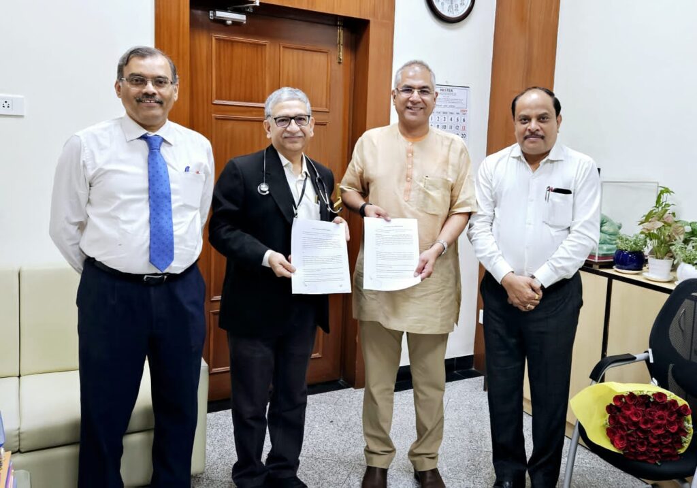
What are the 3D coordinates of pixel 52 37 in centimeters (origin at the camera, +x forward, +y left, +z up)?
(261, 125, 87)

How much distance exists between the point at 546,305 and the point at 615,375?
0.83m

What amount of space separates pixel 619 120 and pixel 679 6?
1.95 ft

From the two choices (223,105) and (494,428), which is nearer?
(494,428)

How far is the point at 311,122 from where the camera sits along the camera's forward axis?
2.20 m

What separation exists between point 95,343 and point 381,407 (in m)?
1.14

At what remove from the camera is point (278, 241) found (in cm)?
218

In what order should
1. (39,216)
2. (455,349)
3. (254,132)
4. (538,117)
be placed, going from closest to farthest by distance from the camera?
(538,117) → (39,216) → (254,132) → (455,349)

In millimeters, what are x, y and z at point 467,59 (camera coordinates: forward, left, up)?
(3648, -701, 1089)

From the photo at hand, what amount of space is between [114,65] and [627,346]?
261cm

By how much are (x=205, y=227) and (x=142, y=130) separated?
1.21m

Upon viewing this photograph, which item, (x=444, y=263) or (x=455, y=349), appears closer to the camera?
(x=444, y=263)

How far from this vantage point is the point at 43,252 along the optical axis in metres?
2.72

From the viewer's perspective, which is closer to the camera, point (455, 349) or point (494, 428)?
point (494, 428)

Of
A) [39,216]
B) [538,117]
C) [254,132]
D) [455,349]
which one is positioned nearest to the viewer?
[538,117]

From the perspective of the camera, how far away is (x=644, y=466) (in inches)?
75.9

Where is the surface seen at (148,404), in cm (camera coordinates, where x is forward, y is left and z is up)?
(232, 75, -60)

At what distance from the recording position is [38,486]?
217cm

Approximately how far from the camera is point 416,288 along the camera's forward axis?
2422 mm

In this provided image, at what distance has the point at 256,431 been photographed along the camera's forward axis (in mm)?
2279

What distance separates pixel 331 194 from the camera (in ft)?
7.81

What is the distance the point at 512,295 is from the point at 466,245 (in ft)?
5.04

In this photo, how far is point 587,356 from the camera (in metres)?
2.98
